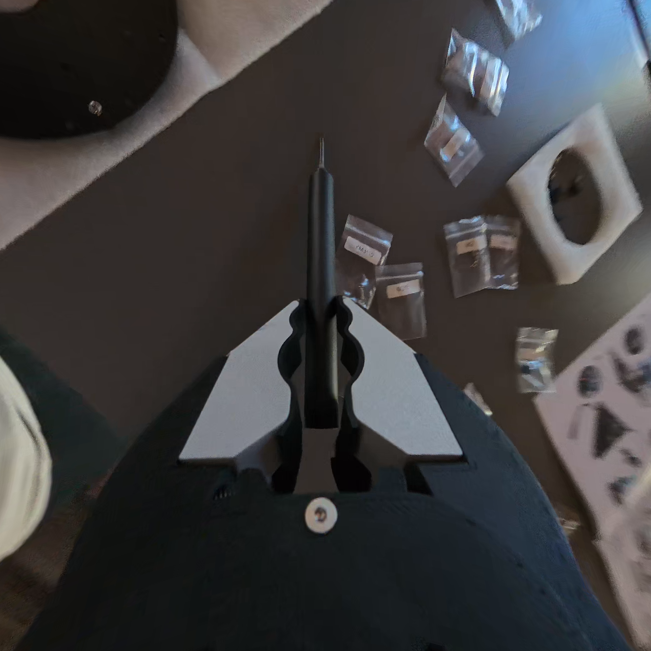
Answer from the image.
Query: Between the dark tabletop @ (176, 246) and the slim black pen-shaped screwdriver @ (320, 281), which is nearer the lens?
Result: The slim black pen-shaped screwdriver.
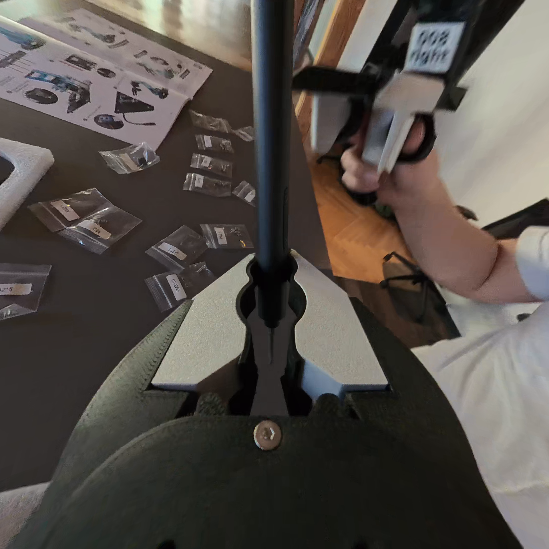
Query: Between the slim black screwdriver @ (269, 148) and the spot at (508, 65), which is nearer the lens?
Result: The slim black screwdriver @ (269, 148).
